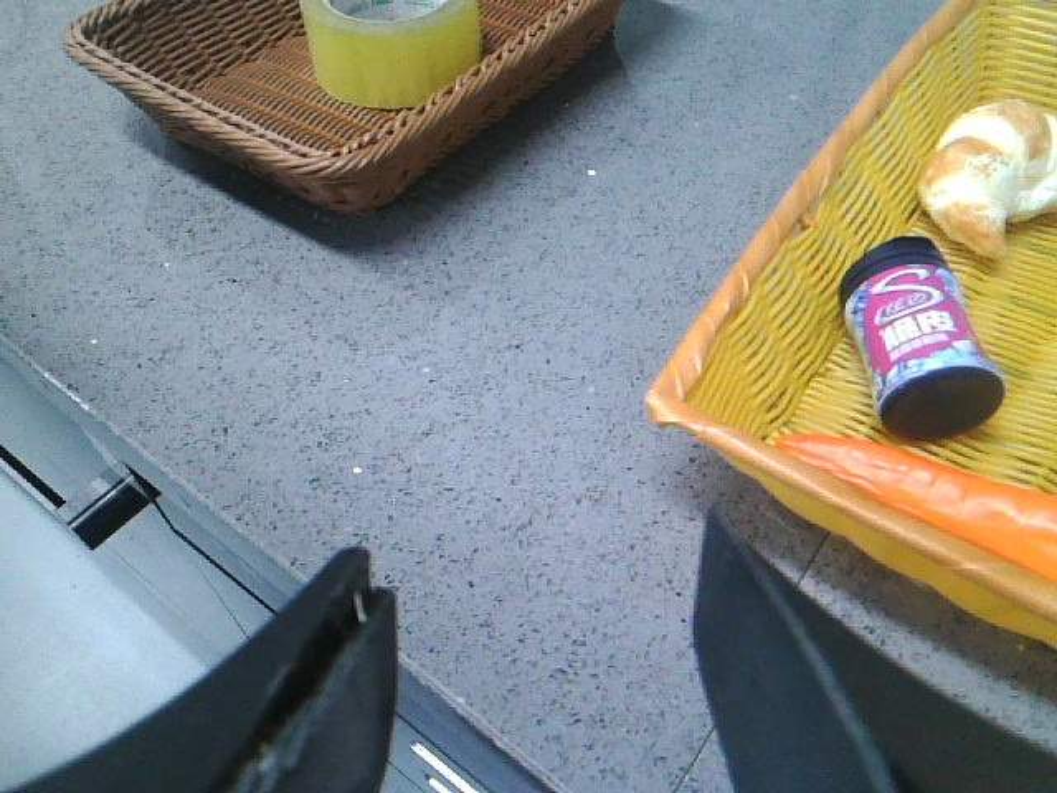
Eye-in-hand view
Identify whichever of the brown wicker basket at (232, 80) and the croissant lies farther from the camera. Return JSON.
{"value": "brown wicker basket"}

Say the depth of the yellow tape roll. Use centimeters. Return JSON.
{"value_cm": 48.8}

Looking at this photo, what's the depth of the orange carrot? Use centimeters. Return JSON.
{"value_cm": 28.6}

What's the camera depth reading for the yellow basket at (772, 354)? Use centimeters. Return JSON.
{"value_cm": 34.6}

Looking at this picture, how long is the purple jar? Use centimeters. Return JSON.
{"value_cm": 8.6}

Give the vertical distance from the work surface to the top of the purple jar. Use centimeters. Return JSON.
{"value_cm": 5.7}

